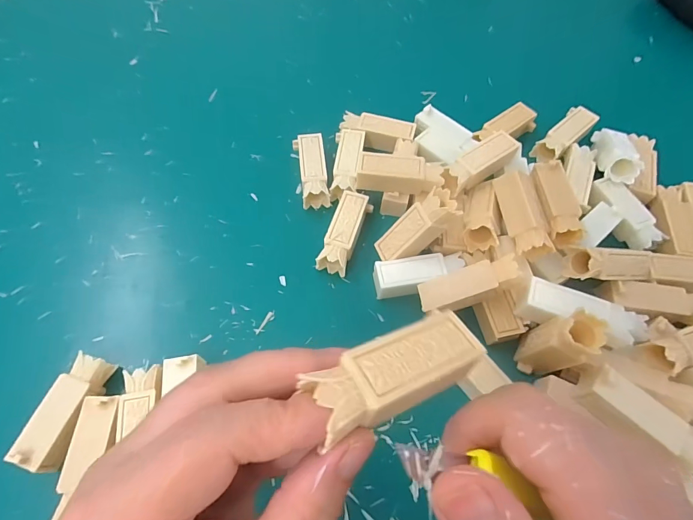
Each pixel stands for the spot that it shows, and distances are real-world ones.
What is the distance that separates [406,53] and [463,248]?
0.24m

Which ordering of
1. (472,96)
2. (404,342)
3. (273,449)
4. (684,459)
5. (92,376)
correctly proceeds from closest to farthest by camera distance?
(273,449) < (404,342) < (684,459) < (92,376) < (472,96)

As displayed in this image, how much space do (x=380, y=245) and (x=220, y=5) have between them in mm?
346

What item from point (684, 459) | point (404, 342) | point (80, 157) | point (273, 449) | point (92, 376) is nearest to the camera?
point (273, 449)

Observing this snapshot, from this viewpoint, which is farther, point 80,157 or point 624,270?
point 80,157

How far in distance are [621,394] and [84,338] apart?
0.32 m

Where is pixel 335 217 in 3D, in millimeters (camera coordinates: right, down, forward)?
(-8, -31, 278)

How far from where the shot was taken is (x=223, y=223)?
0.973 ft

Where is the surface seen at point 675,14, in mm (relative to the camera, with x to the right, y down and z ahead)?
(348, -260, 412)

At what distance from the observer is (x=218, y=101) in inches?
14.07

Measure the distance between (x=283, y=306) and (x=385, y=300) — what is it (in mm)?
70

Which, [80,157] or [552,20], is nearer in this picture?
[80,157]

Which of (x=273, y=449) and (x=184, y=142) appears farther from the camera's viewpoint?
(x=184, y=142)

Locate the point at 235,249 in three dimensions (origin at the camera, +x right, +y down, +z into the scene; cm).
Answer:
(-8.2, -0.8, 28.7)

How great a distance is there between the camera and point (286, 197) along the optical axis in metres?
0.31

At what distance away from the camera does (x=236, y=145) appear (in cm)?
33.4

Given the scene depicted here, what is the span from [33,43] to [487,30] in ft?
1.53

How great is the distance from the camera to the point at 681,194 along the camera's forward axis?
0.29 metres

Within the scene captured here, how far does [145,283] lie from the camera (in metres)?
0.27

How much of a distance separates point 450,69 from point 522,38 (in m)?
0.09

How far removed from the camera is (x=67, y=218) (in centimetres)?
29.5

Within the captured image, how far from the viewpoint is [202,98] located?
360mm

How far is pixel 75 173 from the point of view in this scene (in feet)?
1.03
